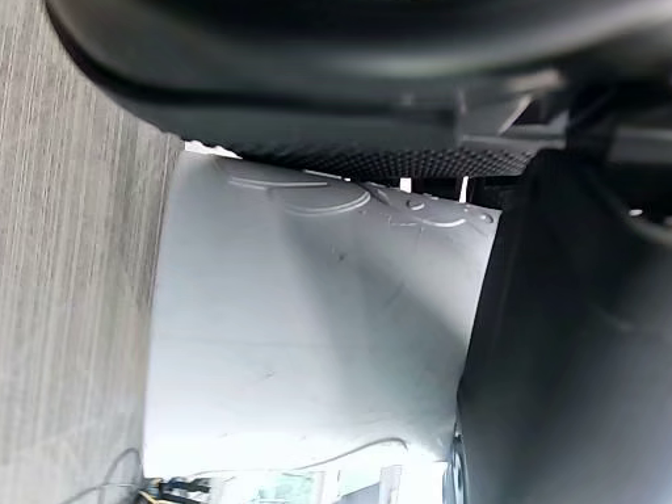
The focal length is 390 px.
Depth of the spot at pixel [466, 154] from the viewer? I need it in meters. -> 0.069 m.
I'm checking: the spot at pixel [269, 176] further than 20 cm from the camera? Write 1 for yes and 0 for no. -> 0
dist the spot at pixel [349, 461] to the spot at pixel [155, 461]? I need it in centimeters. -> 3.5 cm.
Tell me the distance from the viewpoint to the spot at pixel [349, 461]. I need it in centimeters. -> 7.1 cm.
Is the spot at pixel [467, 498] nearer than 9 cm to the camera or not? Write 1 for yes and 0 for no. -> 1
